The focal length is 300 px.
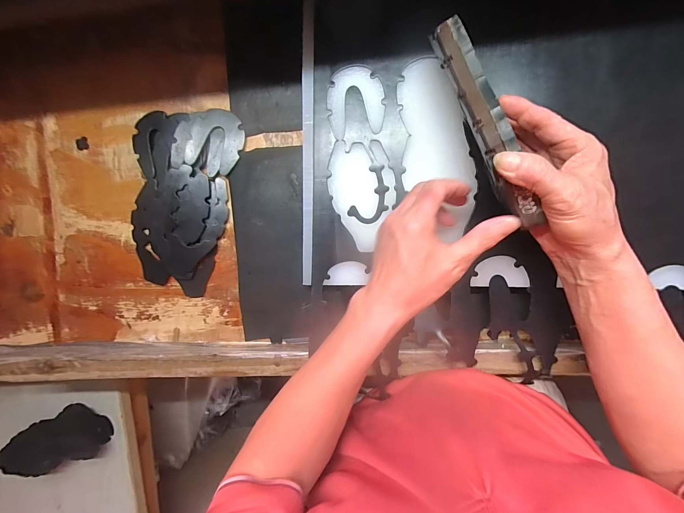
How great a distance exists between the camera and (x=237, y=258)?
1.267 ft

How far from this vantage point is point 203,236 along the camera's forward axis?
378mm

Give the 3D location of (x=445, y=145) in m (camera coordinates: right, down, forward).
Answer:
(0.114, -0.122, 0.335)

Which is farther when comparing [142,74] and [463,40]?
[142,74]

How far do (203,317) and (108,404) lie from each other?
44.1cm

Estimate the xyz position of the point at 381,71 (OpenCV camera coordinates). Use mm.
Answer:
(44, -204, 335)

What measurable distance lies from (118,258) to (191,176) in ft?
0.49

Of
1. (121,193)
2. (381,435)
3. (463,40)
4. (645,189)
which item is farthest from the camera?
(121,193)

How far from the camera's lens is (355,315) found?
0.944ft

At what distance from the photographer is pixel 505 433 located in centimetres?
25.7

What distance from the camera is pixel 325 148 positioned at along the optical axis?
0.34 metres

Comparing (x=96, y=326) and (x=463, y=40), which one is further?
(x=96, y=326)

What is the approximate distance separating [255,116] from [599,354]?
44.0cm

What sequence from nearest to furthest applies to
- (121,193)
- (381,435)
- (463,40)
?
(463,40), (381,435), (121,193)

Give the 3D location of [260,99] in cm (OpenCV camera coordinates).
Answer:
(-9.8, -19.0, 36.8)

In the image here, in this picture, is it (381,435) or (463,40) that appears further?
(381,435)

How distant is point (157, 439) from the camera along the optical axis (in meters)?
1.12

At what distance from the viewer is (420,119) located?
0.34 m

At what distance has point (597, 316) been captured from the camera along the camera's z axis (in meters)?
0.27

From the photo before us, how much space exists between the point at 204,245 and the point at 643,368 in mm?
453

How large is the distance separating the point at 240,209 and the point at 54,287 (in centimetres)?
28.6

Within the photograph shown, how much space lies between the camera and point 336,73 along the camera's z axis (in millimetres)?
340

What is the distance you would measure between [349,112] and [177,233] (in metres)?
0.25
